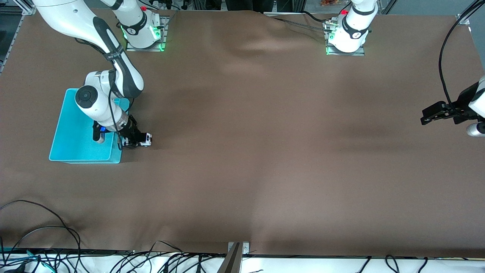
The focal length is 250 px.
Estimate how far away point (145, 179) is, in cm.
104.4
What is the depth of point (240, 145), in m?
1.093
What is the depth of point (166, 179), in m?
1.042
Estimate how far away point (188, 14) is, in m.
1.322
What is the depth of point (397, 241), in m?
0.968
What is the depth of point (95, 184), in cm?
103.7
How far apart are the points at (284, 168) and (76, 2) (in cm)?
88.6
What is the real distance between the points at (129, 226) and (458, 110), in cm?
112.3
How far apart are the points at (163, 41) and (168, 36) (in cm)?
4.3
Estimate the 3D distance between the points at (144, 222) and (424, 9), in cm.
293.1
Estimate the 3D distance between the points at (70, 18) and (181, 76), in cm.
57.9
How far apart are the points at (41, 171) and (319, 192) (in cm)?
118.7
